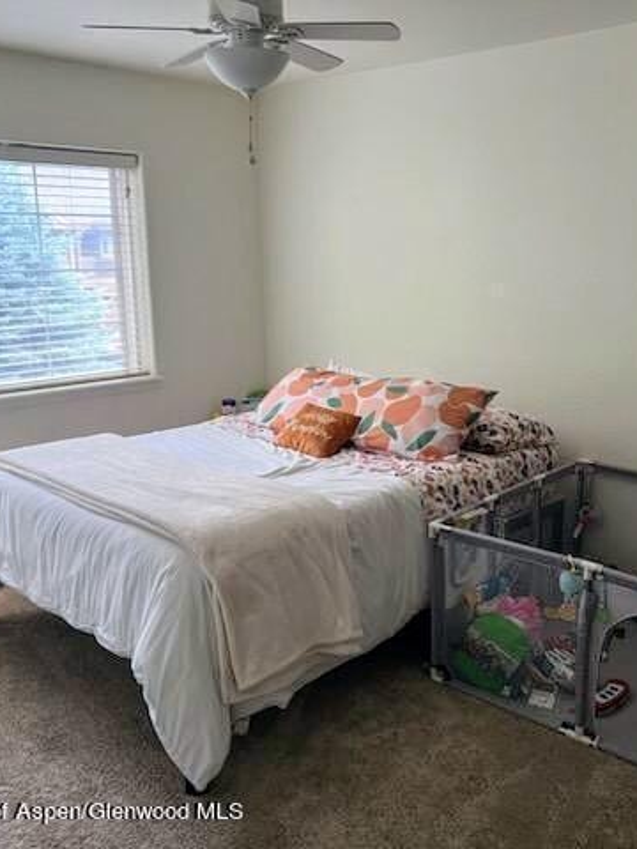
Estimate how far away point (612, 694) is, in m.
2.63
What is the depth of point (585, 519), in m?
3.61
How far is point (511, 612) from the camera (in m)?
2.68
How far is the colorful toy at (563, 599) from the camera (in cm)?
249.4
